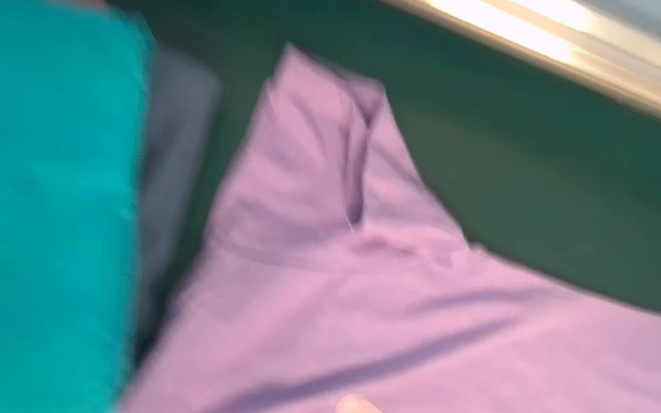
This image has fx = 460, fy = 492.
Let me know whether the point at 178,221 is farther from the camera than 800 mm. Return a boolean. False
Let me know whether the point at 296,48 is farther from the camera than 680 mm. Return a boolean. False
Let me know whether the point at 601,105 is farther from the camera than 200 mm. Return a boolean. True
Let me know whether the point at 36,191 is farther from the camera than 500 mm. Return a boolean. False
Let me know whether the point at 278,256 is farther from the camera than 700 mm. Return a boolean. False
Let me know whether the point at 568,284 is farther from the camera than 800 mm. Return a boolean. False
